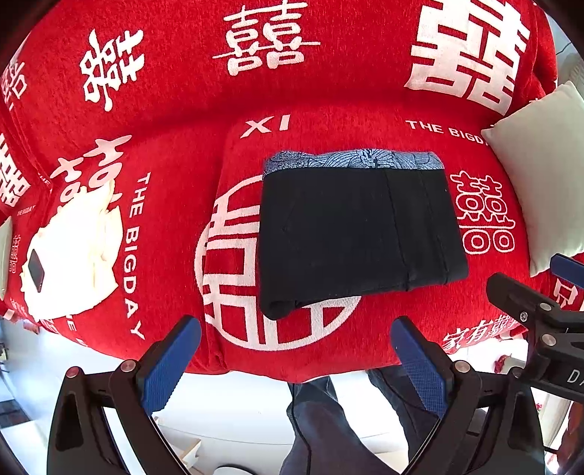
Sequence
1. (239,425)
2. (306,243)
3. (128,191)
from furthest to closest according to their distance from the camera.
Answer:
(239,425) > (128,191) > (306,243)

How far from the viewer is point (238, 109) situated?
0.408m

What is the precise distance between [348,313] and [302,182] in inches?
7.14

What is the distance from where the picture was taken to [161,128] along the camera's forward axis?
41.8 centimetres

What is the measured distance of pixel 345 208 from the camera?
0.261 m

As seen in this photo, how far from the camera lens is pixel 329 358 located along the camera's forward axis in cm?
30.0

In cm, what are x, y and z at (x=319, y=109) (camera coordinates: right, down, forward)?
(5.3, -25.3, 40.7)

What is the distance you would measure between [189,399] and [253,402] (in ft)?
0.909

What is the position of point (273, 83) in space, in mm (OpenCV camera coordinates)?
(-34, -281, 352)

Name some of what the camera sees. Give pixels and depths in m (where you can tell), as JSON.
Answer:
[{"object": "sofa", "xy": [174, 145], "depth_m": 0.412}, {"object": "cream-coloured cloth", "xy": [73, 250]}, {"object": "small dark phone", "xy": [36, 270]}, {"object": "folded pants", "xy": [358, 235], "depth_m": 0.252}]

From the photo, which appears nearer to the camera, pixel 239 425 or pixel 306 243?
pixel 306 243

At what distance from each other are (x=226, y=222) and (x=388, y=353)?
0.324 metres

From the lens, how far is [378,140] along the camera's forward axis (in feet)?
1.211

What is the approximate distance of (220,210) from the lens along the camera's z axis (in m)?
0.372

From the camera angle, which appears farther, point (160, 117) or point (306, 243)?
point (160, 117)

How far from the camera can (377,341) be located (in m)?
0.291

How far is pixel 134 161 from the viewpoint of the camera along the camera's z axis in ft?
1.333

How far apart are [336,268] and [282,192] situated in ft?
0.349
